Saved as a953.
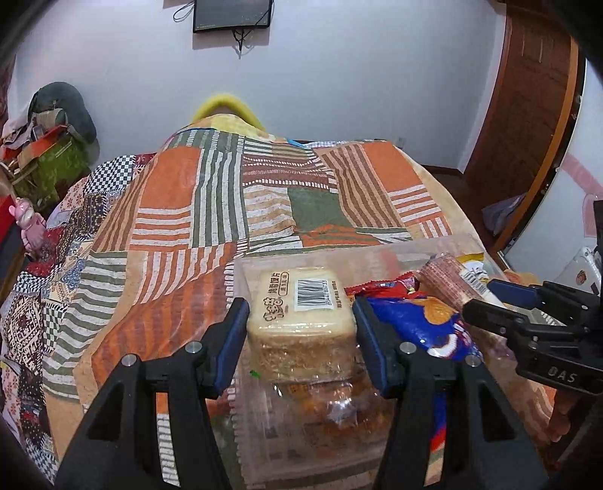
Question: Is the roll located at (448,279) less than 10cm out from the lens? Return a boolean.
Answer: False

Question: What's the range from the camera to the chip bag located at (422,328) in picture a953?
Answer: Looks like 10.3cm.

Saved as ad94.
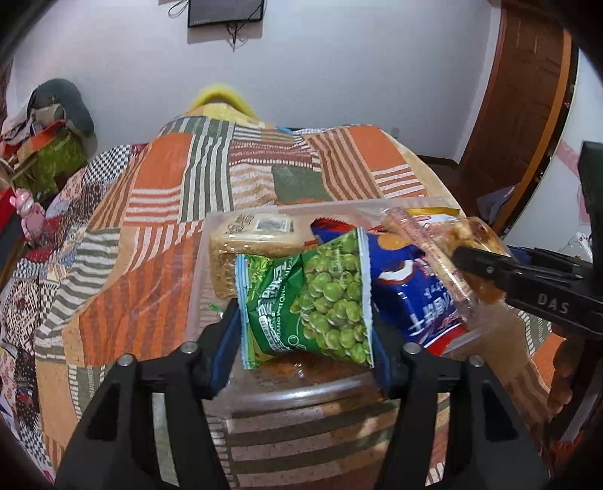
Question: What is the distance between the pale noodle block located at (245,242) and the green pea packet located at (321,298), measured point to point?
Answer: Estimated: 5.2cm.

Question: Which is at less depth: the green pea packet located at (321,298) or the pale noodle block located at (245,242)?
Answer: The closer one is the green pea packet.

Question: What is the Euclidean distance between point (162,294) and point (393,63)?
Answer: I'd say 172.3cm.

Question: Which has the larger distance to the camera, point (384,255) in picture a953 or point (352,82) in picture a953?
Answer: The more distant is point (352,82) in picture a953.

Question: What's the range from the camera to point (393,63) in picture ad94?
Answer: Maybe 110.5cm.

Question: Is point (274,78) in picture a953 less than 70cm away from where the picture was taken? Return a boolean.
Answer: False

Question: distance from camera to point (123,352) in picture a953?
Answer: 16.8cm.

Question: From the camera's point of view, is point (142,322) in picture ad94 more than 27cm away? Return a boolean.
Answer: False

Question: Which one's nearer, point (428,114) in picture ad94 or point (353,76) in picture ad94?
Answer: The closer one is point (353,76) in picture ad94.

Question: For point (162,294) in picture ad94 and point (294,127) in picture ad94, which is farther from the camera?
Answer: Point (294,127) in picture ad94, I'd say.

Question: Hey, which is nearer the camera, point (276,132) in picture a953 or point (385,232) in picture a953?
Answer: Point (385,232) in picture a953 is in front.

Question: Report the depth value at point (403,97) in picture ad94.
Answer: I'd say 132.2cm.

